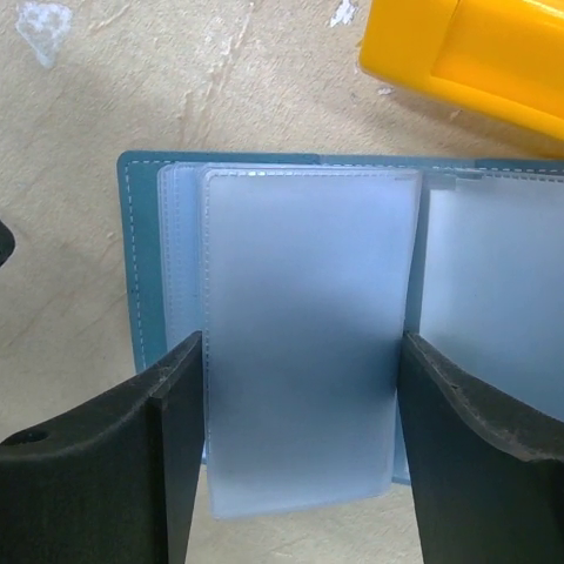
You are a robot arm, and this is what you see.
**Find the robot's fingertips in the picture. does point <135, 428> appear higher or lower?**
Lower

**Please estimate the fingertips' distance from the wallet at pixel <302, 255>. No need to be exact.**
Around 3 cm

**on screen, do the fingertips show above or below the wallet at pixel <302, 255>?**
Below

